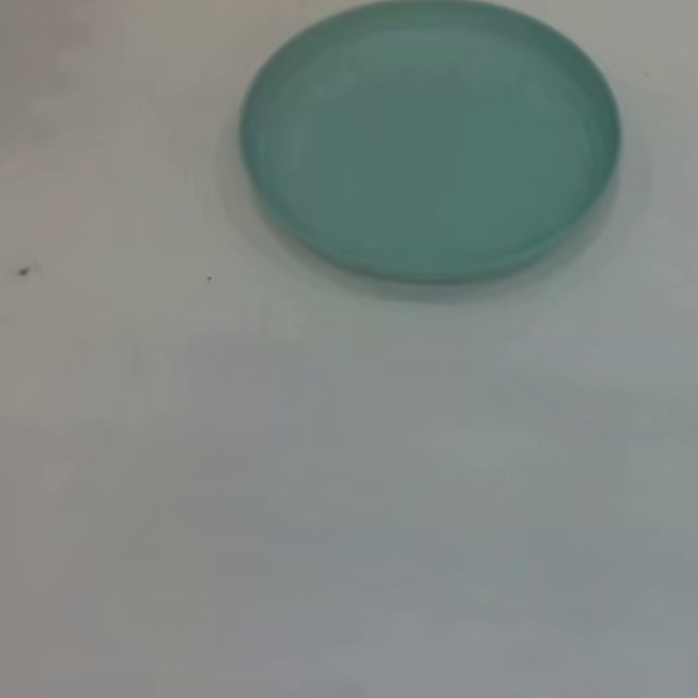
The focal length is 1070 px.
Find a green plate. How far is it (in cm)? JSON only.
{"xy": [427, 138], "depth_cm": 58.9}
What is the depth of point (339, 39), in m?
0.61
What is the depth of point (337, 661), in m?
0.44
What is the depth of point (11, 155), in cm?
58.1
